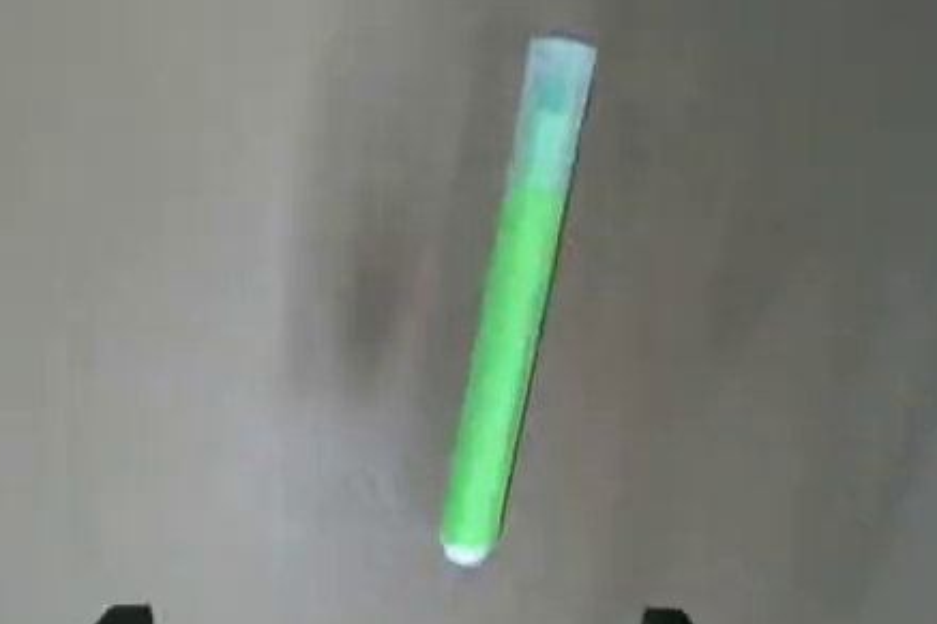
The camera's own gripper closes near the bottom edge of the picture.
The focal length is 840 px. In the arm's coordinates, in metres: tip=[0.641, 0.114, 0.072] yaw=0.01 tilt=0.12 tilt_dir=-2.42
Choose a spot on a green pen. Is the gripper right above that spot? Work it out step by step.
Green pen: at (560, 65)
Where the gripper would land: (442, 494)
Gap right in the picture ≈ 0.029 m
Gap up in the picture ≈ 0.107 m
Picture right, in the arm's axes = (cos(yaw), sin(yaw)) = (cos(0.01), sin(0.01)) = (1.000, 0.010)
Picture up, in the arm's axes = (-sin(yaw), cos(yaw)) = (-0.010, 1.000)
Move = gap right × picture right + gap up × picture up = 0.029 × (1.000, 0.010) + 0.107 × (-0.010, 1.000) = (0.028, 0.107) m
New position = tip + move = (0.641, 0.114) + (0.028, 0.107) = (0.669, 0.221) m
Length of the move = √(0.028² + 0.107²) = 0.111 m
Lined up (within 0.02 m)? 0.111 ≥ 0.02, so no
